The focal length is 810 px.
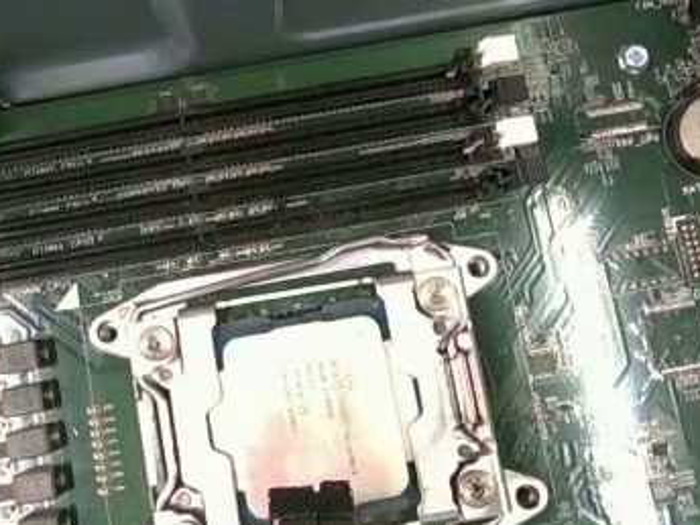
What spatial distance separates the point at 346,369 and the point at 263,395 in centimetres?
2.1

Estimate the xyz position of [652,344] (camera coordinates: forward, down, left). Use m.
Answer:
(0.210, 0.020, -0.074)

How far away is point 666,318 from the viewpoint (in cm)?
21.1

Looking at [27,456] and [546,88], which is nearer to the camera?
[27,456]

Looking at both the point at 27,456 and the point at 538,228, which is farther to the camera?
the point at 538,228

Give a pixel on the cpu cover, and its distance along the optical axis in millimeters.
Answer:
(436,393), 198 millimeters

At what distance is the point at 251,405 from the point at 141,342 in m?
0.031

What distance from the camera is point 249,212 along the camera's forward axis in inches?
8.04

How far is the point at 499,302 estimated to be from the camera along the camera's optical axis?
0.208 metres

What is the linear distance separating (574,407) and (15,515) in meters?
0.139

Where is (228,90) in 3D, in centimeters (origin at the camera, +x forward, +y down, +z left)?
(20.7, -4.5, 3.2)

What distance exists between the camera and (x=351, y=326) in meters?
0.197

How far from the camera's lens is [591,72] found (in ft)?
0.708

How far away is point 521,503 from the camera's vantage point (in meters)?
0.204

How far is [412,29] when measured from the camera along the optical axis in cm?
21.0

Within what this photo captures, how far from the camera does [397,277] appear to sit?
0.658 feet
